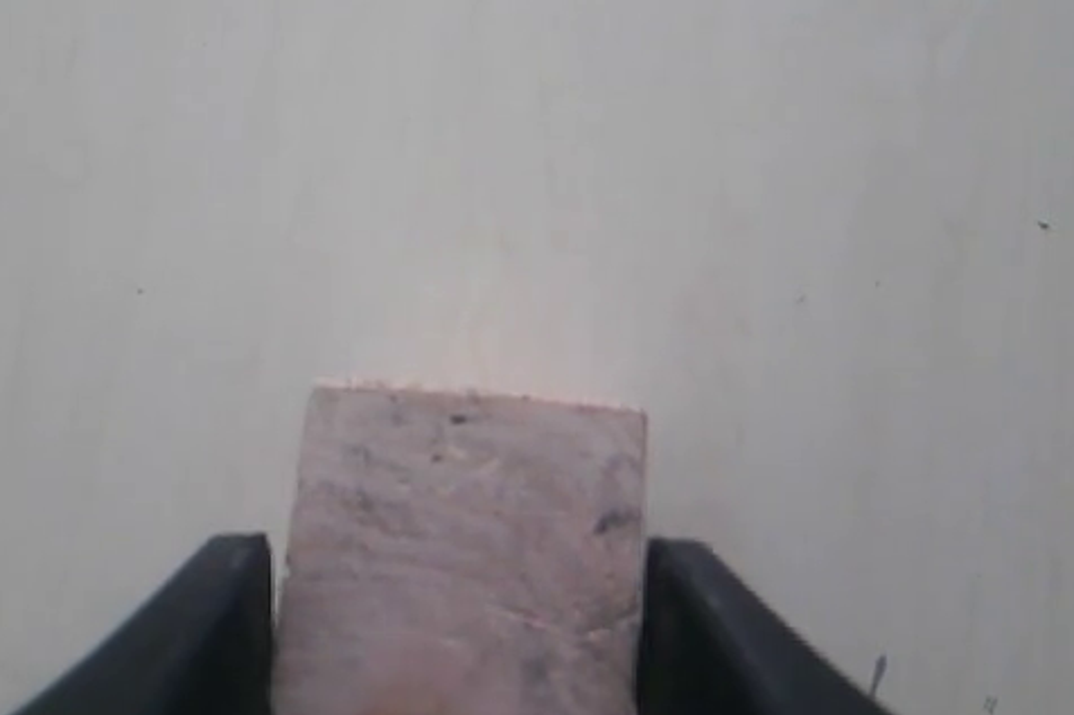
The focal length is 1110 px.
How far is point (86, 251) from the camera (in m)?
0.376
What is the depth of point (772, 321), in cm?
35.3
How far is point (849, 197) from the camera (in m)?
0.359
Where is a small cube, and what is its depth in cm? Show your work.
Location: (463, 594)
Endpoints: (289, 557), (639, 589)
Size in the image = √((639 − 289)² + (589 − 557)²) = 351 px
Physical size ≈ 4.0 cm
Distance from the camera = focal length × physical size ÷ size in the image = 1110 × 4.0 ÷ 351 = 12.6 cm
